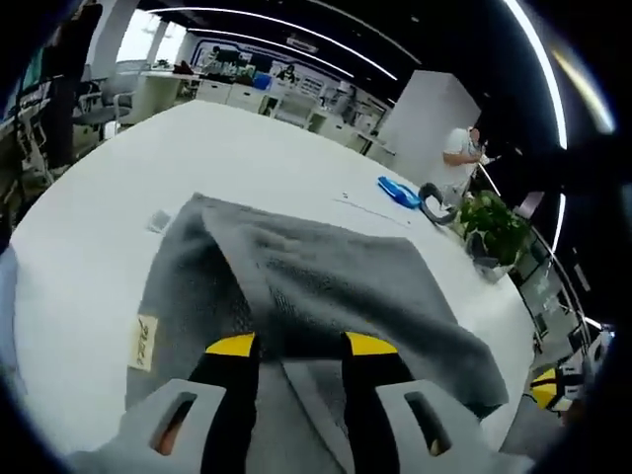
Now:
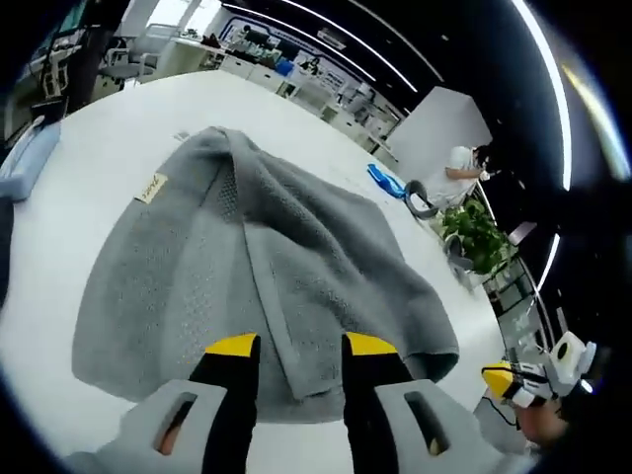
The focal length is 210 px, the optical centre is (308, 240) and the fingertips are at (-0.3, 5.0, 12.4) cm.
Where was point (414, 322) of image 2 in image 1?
[465, 381]
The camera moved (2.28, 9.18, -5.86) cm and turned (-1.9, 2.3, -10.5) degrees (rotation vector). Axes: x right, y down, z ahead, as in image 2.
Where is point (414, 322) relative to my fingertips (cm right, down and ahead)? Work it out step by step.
Same point in image 1: (465, 381)
Lens distortion: too large to triangulate
Depth by eye: about 21.6 cm
Right of the camera: about 12.9 cm
Down from the camera: about 9.9 cm
Offset = (right, down, depth) - fingertips = (12.9, 9.9, 21.6) - (-0.3, 5.0, 12.4) = (13.2, 4.9, 9.2) cm
Between the fingers? no
